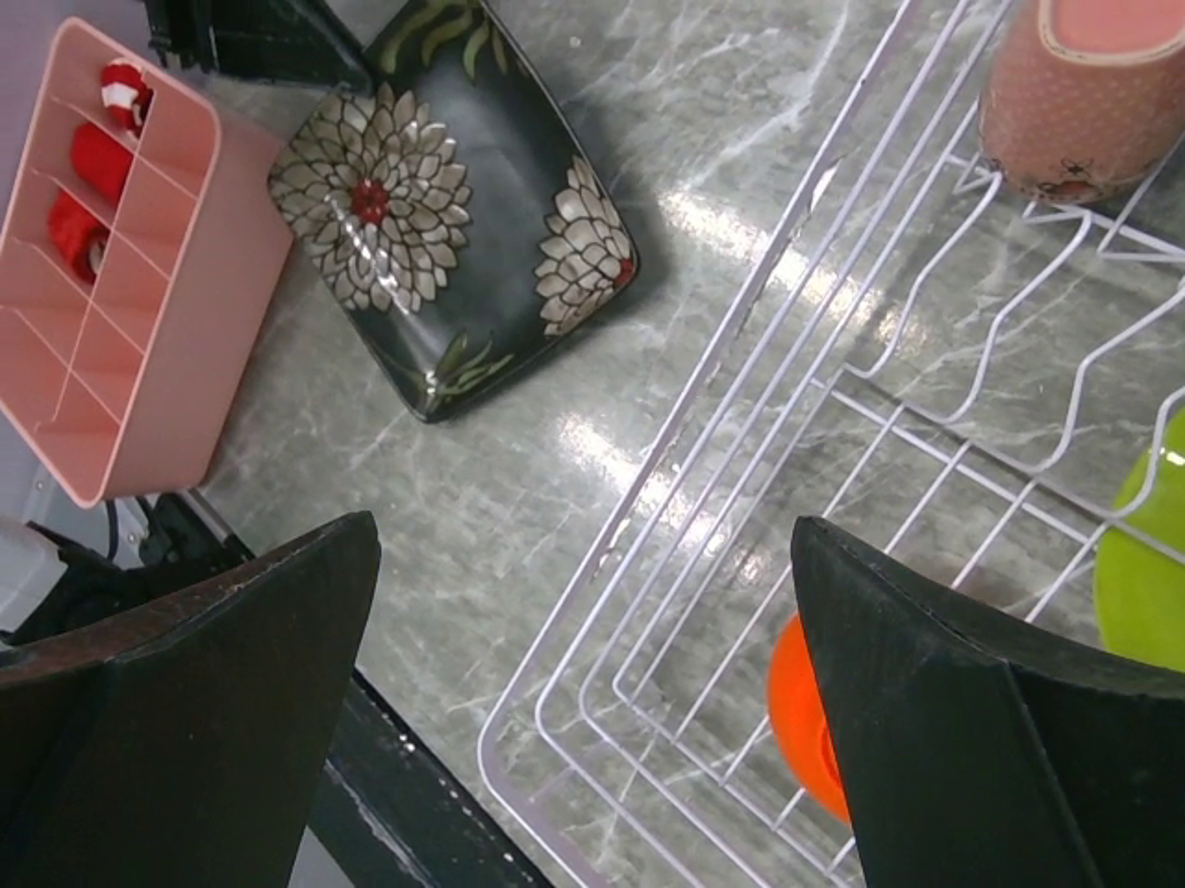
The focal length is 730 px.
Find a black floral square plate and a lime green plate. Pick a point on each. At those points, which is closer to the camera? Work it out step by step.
Black floral square plate: at (447, 202), depth: about 41.4 cm
Lime green plate: at (1137, 581), depth: about 26.0 cm
Compare the depths: 26.0 < 41.4
Closer to the camera: lime green plate
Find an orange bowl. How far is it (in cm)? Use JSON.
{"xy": [797, 707], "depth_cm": 29.6}
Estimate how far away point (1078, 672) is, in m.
0.069
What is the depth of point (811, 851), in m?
0.360
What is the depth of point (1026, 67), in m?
0.226
